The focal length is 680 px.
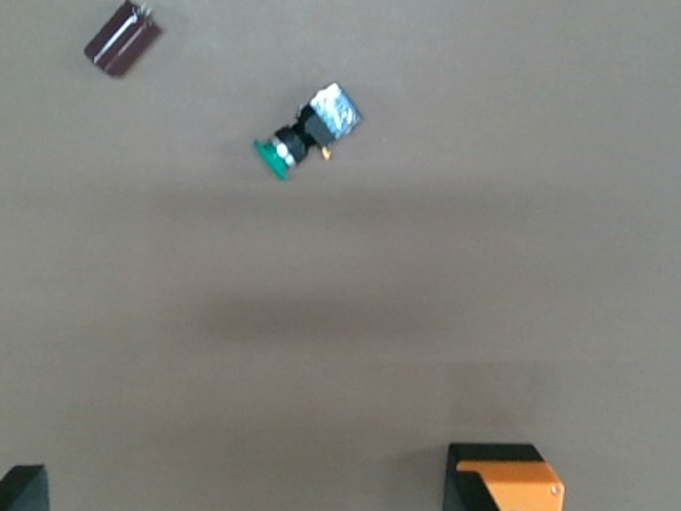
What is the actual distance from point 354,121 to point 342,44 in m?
0.062

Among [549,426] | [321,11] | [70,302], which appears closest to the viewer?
[321,11]

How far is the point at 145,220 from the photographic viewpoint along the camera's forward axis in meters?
0.526

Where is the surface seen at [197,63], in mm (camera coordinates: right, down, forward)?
(-108, -145, 499)

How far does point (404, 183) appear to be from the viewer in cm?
53.4

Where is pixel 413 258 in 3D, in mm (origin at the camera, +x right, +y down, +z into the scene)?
(58, 3, 550)

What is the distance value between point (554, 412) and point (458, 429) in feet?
0.273

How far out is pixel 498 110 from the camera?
1.726ft

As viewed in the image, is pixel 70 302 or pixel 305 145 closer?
pixel 305 145

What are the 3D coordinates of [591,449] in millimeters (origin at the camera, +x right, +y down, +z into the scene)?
(217, 168, 604)

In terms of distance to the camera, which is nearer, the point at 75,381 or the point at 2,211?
the point at 2,211

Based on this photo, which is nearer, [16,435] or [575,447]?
[16,435]

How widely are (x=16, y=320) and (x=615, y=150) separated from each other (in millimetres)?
500

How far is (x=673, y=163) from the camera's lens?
1.795 feet

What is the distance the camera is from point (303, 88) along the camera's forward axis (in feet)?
1.673

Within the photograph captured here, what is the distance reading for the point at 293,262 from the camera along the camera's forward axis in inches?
21.37

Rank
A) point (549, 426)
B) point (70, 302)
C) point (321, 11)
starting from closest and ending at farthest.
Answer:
point (321, 11)
point (70, 302)
point (549, 426)

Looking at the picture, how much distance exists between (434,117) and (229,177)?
16.6cm

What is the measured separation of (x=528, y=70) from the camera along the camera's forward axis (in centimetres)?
52.0

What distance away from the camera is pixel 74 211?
1.704 feet

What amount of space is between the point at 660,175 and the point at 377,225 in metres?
0.229

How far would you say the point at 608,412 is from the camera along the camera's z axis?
0.596 meters

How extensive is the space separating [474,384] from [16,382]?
1.265ft
